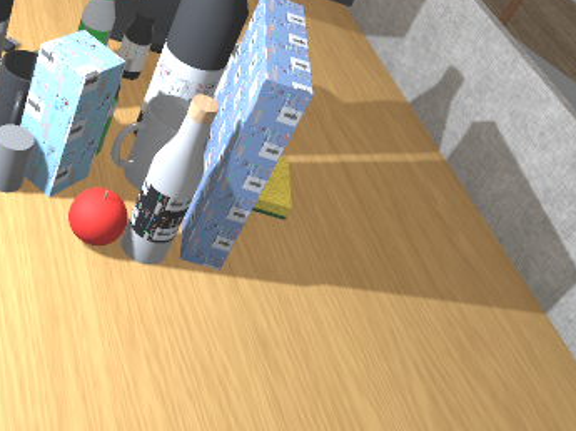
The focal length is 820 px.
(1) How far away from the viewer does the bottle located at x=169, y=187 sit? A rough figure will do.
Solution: 92 cm
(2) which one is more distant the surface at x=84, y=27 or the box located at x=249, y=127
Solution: The surface at x=84, y=27
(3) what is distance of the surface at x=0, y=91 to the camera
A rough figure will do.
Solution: 100 cm
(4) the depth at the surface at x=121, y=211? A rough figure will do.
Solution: 96 cm
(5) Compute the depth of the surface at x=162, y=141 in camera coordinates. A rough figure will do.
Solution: 103 cm
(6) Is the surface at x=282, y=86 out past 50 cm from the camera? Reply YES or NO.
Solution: YES
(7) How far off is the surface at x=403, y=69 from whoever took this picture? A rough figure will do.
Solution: 159 cm
